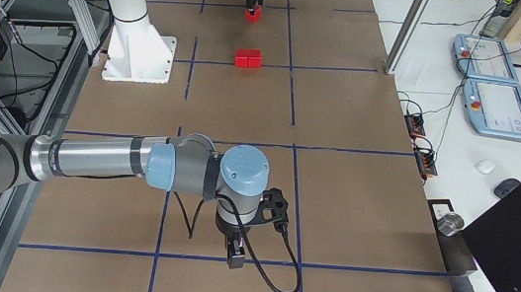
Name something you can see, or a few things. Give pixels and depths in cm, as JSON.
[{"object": "black monitor", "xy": [506, 241], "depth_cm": 85.7}, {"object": "metal cup", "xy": [449, 225], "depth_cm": 108.5}]
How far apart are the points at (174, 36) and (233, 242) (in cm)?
110.3
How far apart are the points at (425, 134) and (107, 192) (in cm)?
116.6
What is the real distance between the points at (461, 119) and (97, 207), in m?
1.397
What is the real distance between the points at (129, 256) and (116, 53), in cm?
84.1
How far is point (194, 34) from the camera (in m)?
1.581
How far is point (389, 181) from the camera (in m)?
1.160
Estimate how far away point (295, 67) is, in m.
1.467
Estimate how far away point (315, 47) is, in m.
1.531
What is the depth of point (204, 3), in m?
1.714
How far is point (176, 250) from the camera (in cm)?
103.3
